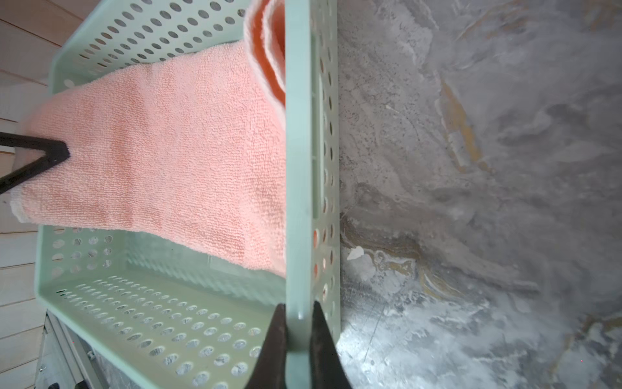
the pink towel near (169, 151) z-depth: 21.3 cm
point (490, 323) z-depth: 11.3 cm
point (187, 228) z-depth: 19.6 cm
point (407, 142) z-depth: 13.6 cm
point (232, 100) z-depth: 17.6 cm
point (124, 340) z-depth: 14.9 cm
